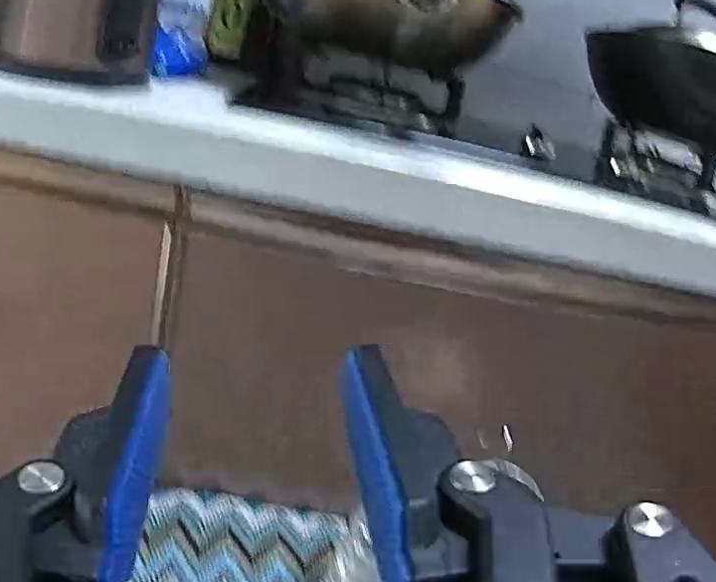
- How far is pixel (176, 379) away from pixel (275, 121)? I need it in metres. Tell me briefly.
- The direct distance between pixel (176, 379) and pixel (275, 121) works out to 0.234 metres.
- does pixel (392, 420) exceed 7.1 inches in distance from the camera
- no
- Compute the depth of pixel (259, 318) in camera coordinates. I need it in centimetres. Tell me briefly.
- The range from the camera to pixel (259, 318) is 48.3 centimetres.
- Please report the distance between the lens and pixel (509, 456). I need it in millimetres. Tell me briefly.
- Pixel (509, 456) sits 553 millimetres from the camera.
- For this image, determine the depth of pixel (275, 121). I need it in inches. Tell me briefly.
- Along the camera's viewing axis, pixel (275, 121) is 19.0 inches out.
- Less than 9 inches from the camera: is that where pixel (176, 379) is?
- no
